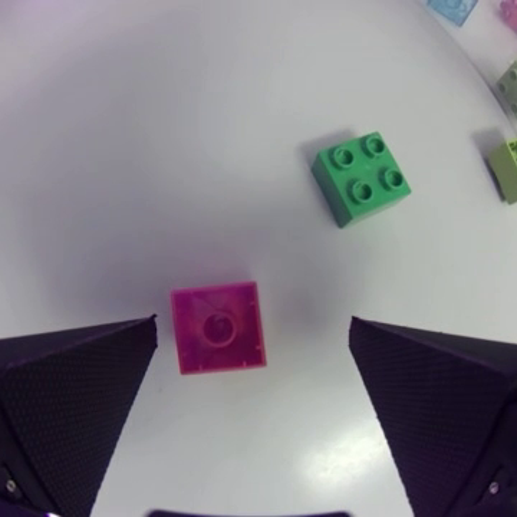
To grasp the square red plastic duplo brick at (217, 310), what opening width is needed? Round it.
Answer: Around 3 cm
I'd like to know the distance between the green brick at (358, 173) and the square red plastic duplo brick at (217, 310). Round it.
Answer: Around 8 cm
